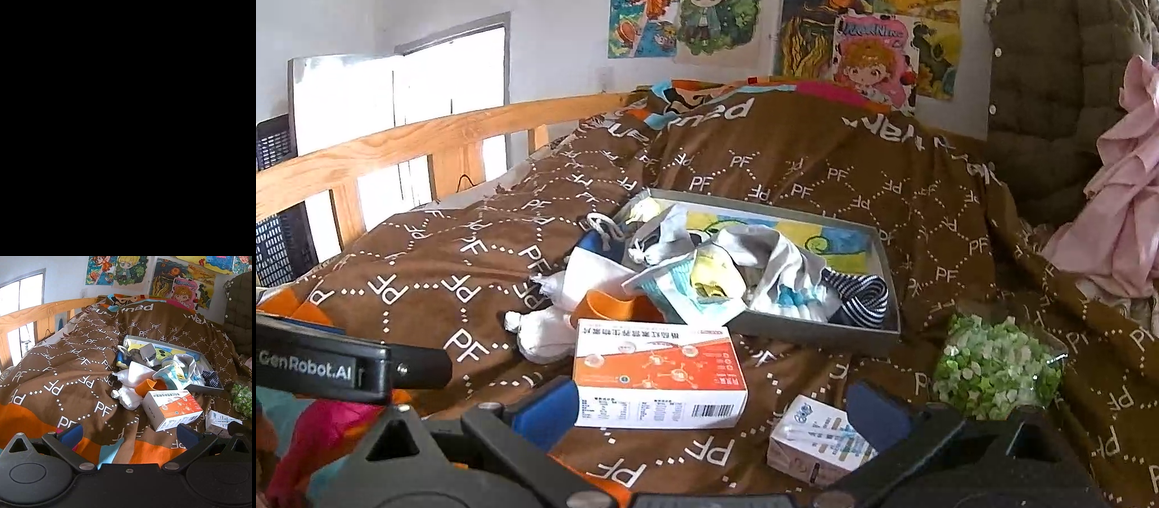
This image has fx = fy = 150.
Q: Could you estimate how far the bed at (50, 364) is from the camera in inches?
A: About 11.3 inches
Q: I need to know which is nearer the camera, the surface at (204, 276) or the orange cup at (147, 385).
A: The orange cup at (147, 385)
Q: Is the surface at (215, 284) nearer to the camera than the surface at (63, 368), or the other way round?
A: The surface at (63, 368)
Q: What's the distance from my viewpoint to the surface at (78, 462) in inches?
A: About 2.4 inches
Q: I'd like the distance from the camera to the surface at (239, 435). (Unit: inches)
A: About 2.8 inches
